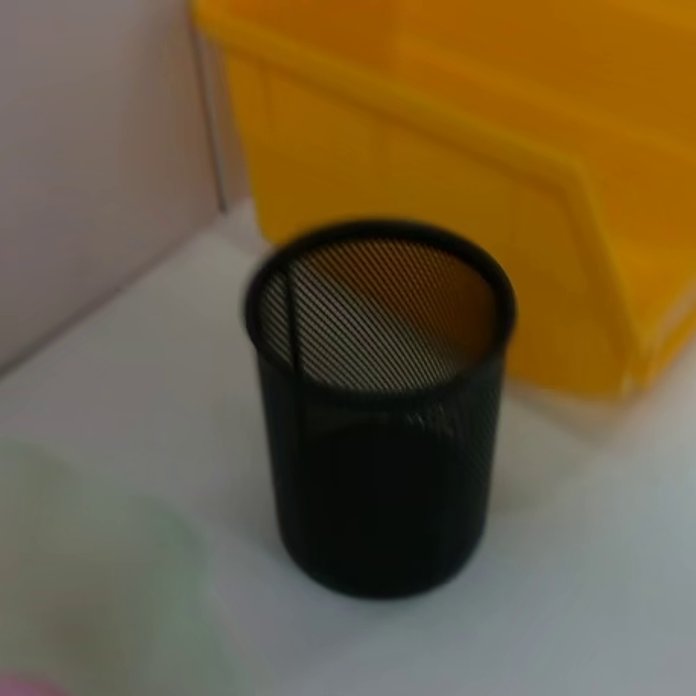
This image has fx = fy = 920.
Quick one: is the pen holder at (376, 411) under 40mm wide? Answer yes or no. No.
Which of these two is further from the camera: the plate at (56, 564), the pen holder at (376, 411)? plate
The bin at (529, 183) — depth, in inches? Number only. 12.5
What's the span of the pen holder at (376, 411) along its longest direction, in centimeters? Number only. 12.8
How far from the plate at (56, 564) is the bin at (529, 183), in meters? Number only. 0.199
